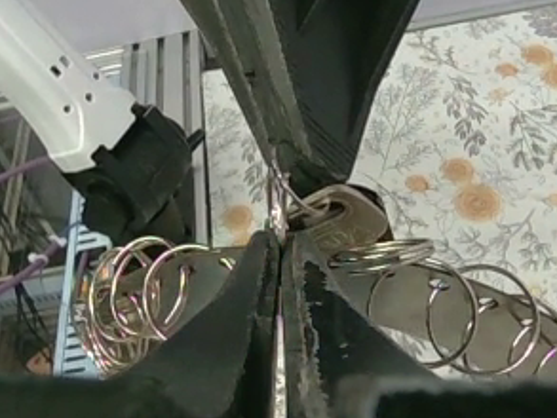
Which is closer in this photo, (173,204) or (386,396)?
(386,396)

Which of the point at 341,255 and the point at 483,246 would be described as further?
the point at 483,246

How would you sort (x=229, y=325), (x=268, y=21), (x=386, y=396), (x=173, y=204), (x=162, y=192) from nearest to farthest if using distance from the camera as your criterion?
1. (x=386, y=396)
2. (x=229, y=325)
3. (x=268, y=21)
4. (x=162, y=192)
5. (x=173, y=204)

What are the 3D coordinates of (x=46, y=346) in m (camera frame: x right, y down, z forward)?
(-0.192, 0.113, 0.627)

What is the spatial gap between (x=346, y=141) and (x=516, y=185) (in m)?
0.52

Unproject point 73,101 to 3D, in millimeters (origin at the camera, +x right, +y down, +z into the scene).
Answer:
(-142, -75, 514)

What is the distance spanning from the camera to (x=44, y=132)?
52.2 cm

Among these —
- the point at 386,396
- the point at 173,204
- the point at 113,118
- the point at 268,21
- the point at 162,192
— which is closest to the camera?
the point at 386,396

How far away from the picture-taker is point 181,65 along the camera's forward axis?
81.9cm

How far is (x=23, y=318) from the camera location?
2.132 ft

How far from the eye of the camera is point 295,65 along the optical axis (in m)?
0.16

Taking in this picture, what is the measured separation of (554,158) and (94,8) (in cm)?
51.6

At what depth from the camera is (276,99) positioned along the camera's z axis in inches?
6.35

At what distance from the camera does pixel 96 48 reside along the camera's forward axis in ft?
2.85

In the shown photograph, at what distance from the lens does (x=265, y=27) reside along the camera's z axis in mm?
162

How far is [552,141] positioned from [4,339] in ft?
1.67

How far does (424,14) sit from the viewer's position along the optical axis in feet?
2.84

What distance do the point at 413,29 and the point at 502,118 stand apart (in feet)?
0.58

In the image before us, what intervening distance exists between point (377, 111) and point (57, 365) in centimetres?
37.2

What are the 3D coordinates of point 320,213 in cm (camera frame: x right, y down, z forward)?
(0.9, 0.1, 16.3)

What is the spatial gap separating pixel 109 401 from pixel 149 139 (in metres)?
0.53

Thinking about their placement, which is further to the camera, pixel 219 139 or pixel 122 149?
pixel 219 139

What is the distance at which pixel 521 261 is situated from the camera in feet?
1.96
